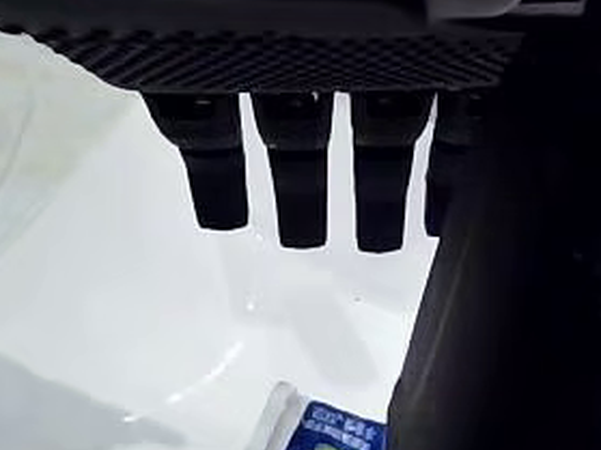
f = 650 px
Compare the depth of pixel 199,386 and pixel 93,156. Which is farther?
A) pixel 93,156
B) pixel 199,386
A
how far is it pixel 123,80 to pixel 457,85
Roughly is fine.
4 centimeters
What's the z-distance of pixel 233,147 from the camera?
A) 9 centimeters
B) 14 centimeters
B
